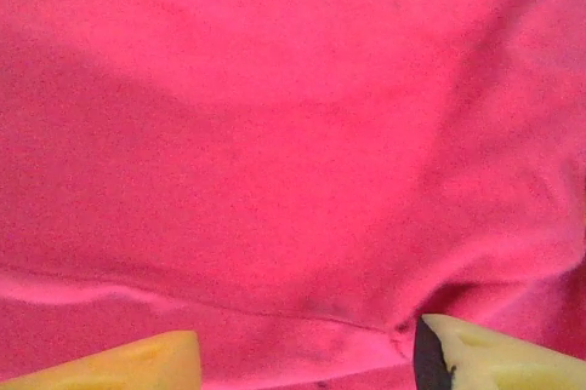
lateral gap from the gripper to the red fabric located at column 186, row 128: 1.7 inches left
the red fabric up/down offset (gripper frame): 0.4 inches up
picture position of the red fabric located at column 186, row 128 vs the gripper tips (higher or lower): higher
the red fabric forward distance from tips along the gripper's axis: 3.4 inches
